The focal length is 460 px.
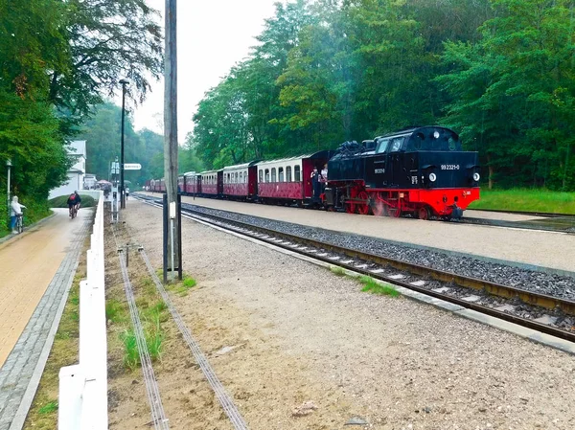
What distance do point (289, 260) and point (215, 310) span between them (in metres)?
3.48

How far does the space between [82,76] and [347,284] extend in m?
24.2

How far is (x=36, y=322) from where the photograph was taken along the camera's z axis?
21.1 feet

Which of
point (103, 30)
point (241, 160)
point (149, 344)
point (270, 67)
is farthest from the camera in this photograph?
point (241, 160)

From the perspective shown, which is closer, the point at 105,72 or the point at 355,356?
the point at 355,356

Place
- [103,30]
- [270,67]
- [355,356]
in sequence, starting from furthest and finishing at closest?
[270,67] → [103,30] → [355,356]

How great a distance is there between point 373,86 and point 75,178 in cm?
3600

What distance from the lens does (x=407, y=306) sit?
5910 millimetres

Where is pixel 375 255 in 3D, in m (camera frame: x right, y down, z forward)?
(1.75, 0.80, 9.15)

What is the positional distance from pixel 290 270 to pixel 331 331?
11.7 feet

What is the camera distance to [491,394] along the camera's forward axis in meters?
3.43

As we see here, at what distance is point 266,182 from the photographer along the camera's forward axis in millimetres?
30359

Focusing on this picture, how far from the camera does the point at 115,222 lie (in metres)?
21.9

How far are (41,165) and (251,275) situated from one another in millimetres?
15320

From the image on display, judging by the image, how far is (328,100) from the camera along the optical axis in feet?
111

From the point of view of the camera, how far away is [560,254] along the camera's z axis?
8.70m

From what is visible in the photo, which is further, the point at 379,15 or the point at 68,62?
the point at 379,15

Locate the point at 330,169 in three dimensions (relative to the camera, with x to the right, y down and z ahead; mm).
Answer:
(2011, -2124, 21594)

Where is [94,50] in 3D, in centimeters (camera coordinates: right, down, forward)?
(-1049, -896, 2489)

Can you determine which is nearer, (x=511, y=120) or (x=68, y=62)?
(x=68, y=62)

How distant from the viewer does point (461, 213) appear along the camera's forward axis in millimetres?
15445

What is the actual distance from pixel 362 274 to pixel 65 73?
14763 millimetres

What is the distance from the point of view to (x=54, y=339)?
5.90 metres
